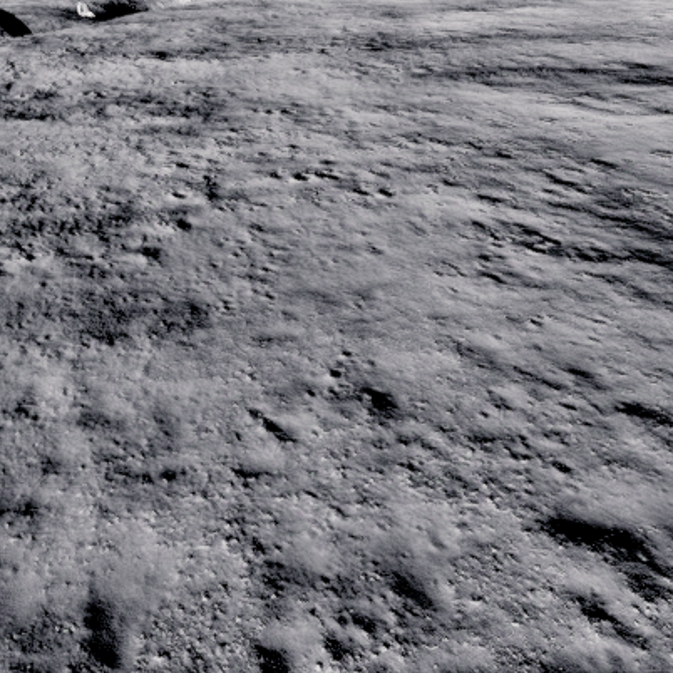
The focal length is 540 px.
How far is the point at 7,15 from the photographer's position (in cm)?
7556

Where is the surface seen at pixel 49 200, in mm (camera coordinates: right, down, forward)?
(-10672, -5084, 22285)

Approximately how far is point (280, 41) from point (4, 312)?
159 ft

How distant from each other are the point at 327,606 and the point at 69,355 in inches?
356

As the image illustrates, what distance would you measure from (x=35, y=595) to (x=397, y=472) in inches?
217

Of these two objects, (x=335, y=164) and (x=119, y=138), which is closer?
(x=335, y=164)

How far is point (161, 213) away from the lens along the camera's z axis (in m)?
20.0

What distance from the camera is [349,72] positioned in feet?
128

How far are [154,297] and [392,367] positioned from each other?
7212 millimetres

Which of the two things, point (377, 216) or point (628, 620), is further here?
point (377, 216)

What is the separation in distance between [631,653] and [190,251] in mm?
15168

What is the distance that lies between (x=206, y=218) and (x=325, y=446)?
1201 centimetres

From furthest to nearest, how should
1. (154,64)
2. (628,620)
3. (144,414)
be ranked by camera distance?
(154,64) > (144,414) > (628,620)

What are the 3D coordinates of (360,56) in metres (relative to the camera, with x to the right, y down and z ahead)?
(2.23, -22.39, 44.40)

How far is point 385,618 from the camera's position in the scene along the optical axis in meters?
6.84

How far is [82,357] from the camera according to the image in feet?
42.9

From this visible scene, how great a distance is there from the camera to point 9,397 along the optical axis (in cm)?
1216

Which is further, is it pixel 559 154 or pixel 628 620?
pixel 559 154

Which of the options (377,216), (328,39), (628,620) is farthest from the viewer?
(328,39)

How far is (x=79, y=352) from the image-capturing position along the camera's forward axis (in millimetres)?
13279

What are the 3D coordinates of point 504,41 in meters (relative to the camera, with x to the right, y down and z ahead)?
(14.56, -25.15, 45.65)

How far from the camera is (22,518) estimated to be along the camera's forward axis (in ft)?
30.5

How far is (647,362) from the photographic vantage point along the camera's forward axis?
33.9 ft
